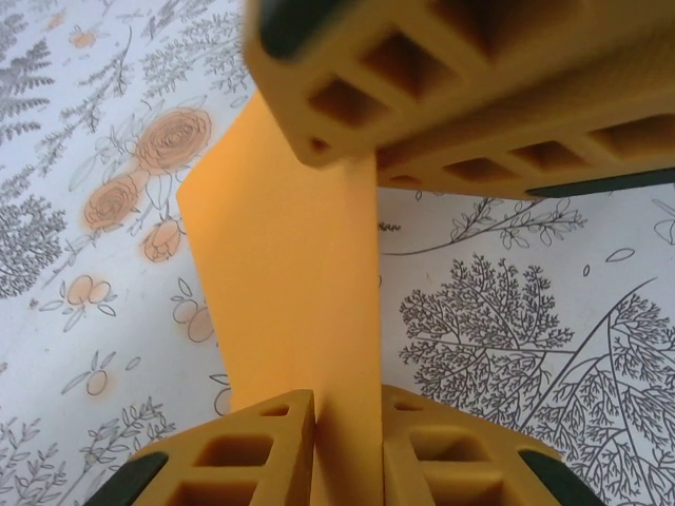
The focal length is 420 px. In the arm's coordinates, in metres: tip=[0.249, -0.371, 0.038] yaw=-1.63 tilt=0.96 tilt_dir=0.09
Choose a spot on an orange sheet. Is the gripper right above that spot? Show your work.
Orange sheet: at (286, 286)
Where the gripper would land: (341, 407)
Offset right in the image ≈ -0.017 m
Offset up in the image ≈ 0.034 m
Image right, in the arm's axes = (cos(yaw), sin(yaw)) = (cos(-1.63), sin(-1.63)) = (-0.059, -0.998)
Image up, in the arm's axes = (-sin(yaw), cos(yaw)) = (0.998, -0.059)
Move = offset right * image right + offset up * image up = -0.017 * (-0.059, -0.998) + 0.034 * (0.998, -0.059) = (0.035, 0.015) m
New position = tip + move = (0.249, -0.371) + (0.035, 0.015) = (0.284, -0.356) m
Length of the move = sqrt(0.035^2 + 0.015^2) = 0.038 m
Lined up (within 0.02 m)? 0.038 >= 0.02, so no
